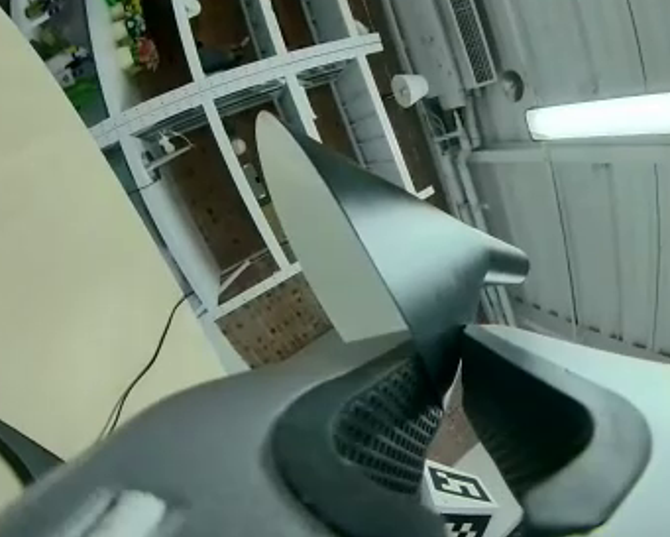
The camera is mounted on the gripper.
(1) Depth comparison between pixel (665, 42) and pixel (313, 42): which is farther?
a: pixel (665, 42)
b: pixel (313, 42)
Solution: b: pixel (313, 42)
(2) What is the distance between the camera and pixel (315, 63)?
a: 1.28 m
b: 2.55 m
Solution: a: 1.28 m
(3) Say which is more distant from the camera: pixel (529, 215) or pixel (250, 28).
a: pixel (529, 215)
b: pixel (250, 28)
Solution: a: pixel (529, 215)
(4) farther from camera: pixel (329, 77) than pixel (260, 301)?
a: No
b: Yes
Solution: a: No
